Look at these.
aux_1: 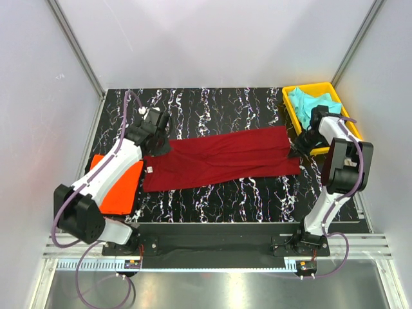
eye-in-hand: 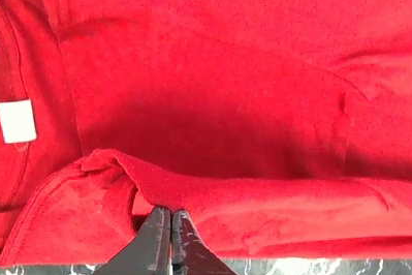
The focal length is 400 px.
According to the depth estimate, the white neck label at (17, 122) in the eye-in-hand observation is 10.4 inches from the camera.
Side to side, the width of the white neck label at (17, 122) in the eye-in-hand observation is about 0.9 inches.
